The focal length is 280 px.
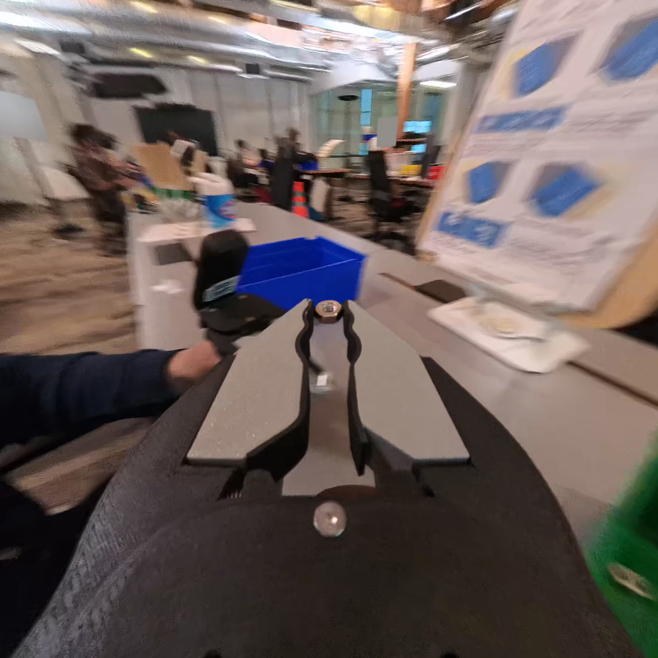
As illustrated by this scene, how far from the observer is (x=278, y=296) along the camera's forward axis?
20.38 inches

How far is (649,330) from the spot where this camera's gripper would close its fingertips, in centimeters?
256.5

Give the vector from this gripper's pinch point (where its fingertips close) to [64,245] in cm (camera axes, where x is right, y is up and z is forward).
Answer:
(-347.8, 108.0, 348.4)

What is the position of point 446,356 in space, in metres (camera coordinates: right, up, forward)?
(0.198, -0.047, 0.467)

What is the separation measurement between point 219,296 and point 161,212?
1.739 m

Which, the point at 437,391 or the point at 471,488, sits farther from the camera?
the point at 437,391

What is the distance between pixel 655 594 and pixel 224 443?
36.9cm

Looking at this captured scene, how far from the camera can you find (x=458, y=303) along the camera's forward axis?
62.0cm

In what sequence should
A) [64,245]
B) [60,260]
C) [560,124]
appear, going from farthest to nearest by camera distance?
[64,245] > [60,260] > [560,124]

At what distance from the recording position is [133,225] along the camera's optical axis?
129.7 cm

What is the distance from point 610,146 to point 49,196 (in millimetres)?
6622

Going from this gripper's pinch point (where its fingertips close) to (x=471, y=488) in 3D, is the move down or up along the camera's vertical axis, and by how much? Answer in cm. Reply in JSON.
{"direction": "down", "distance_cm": 4.8}

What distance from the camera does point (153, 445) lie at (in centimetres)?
6.6

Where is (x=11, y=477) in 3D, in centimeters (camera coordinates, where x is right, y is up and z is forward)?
(-121.9, -56.9, 105.9)

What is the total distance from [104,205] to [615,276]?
4043 millimetres

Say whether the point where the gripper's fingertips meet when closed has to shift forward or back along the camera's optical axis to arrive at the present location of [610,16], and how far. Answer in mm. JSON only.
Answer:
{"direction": "forward", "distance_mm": 158}

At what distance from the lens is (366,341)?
102mm

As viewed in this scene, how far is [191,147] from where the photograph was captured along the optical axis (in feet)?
10.256

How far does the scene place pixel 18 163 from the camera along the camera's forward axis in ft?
14.906

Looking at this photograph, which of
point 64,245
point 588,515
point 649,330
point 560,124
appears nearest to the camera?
point 588,515

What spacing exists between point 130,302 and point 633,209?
2811 mm

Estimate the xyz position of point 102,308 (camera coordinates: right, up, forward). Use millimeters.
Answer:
(-1818, 166, 2213)

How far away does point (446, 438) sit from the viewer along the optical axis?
0.068 metres

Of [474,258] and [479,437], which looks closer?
[479,437]

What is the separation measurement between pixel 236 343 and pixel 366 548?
0.823ft

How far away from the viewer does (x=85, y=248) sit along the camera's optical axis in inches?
139.48

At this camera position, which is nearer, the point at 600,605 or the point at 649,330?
the point at 600,605
